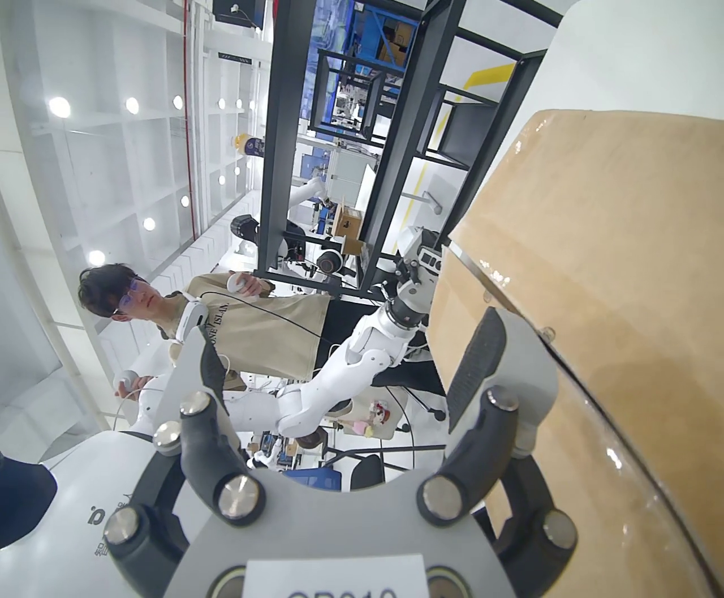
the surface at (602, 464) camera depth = 12.4 cm
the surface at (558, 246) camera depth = 16.9 cm
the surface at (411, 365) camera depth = 102.3 cm
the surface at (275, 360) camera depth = 90.9 cm
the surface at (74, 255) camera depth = 352.1 cm
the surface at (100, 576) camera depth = 26.1 cm
